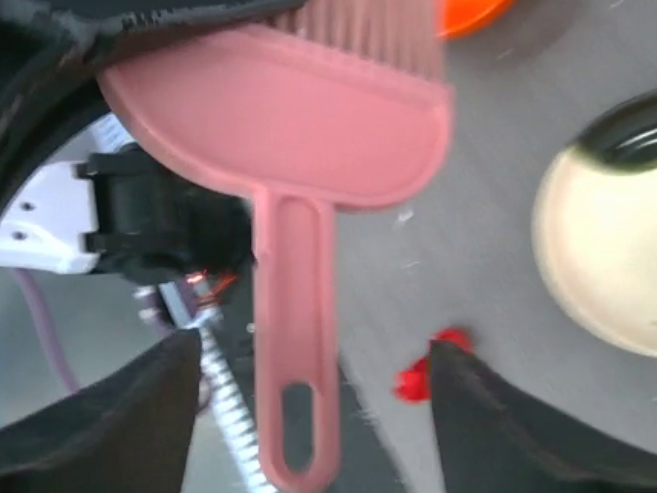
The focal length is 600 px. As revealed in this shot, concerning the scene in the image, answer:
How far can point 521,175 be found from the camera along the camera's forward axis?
1.283 feet

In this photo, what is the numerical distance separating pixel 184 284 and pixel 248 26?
383mm

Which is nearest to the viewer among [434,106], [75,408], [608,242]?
[75,408]

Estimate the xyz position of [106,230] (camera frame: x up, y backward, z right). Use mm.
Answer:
(10, -375, -139)

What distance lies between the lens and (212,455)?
50.4 centimetres

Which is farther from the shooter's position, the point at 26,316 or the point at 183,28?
the point at 26,316

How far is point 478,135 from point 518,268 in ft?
0.308

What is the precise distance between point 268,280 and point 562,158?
0.874ft

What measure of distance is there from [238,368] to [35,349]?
0.935 ft

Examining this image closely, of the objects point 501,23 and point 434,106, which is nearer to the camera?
point 434,106

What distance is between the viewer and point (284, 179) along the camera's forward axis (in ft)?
0.551

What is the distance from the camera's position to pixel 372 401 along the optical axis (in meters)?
0.432

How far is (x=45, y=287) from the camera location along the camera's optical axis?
0.642m

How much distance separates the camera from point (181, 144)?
15.6 centimetres

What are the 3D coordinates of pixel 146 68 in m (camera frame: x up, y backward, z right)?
(0.046, -0.157, -0.047)

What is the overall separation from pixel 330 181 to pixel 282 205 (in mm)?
19

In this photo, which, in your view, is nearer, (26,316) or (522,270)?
(522,270)

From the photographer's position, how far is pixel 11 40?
0.119 metres

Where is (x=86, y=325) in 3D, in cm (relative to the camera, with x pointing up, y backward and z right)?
(-8.0, -60.2, -24.6)

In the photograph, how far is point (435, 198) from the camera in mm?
421

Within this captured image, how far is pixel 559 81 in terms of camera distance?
0.384 metres

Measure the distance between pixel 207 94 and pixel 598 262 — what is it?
0.280 metres

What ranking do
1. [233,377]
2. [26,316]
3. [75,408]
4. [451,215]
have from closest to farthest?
[75,408] < [451,215] < [233,377] < [26,316]
